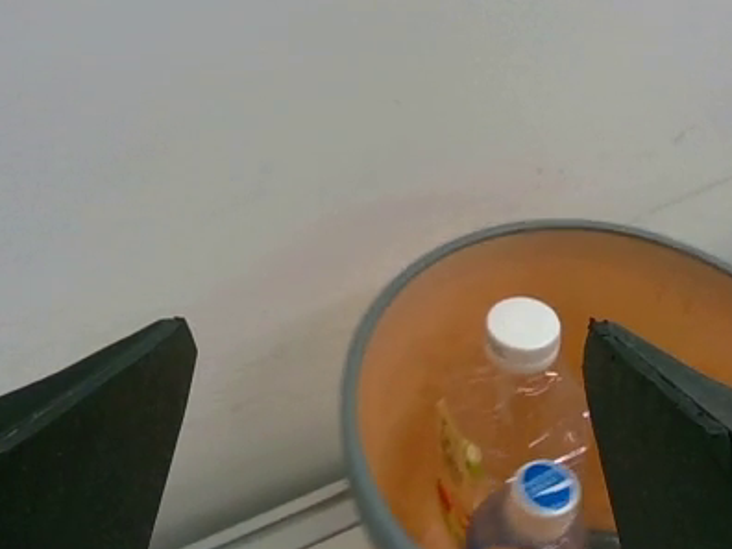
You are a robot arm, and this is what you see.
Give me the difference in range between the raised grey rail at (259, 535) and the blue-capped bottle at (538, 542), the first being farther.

9.2 in

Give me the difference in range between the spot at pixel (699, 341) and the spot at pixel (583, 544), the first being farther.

2.1 in

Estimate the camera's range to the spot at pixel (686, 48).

19.0 in

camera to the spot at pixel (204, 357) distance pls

18.4 in

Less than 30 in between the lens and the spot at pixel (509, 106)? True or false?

True

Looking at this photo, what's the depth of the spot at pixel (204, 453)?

20.6 in

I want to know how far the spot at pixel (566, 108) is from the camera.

18.4 in

